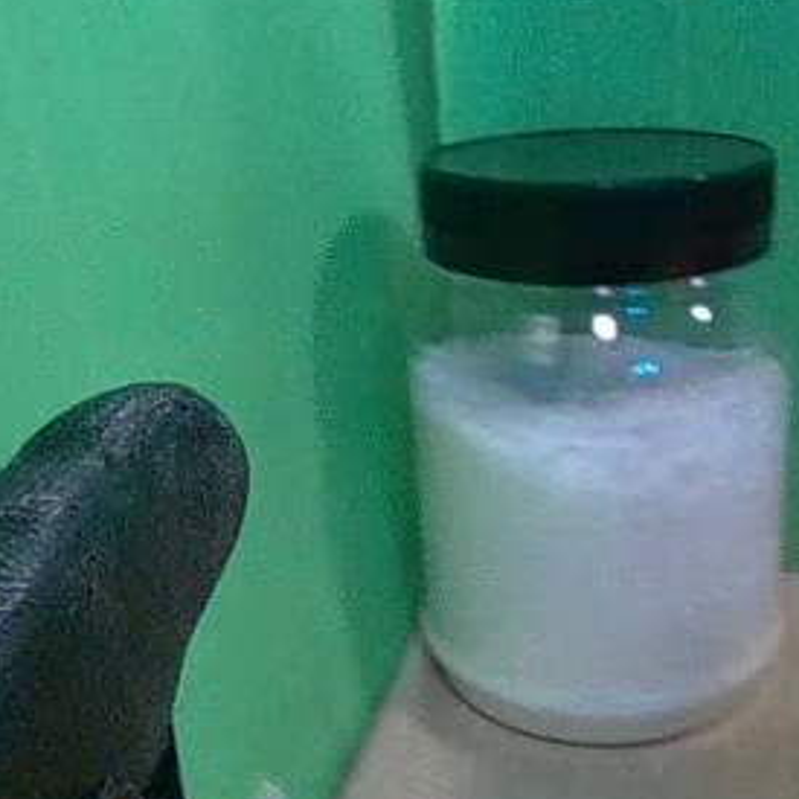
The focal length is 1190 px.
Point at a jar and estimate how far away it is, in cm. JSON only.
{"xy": [599, 390], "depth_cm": 32.2}
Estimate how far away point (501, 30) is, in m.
0.392
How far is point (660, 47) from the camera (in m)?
0.386
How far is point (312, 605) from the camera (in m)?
0.313
